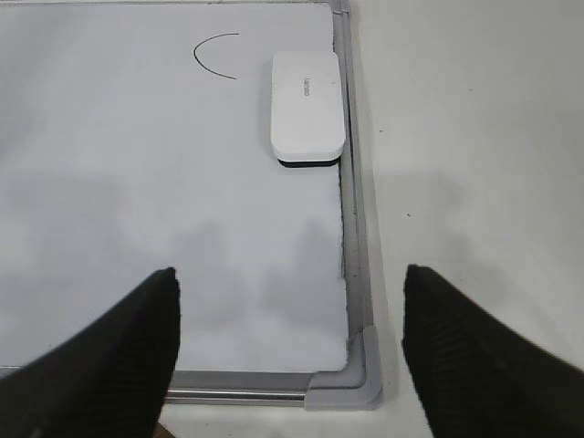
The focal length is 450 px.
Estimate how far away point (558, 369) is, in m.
0.073
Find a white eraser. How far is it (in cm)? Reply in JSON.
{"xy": [307, 125], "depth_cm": 36.6}
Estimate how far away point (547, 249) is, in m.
0.338
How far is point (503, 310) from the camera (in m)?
0.311
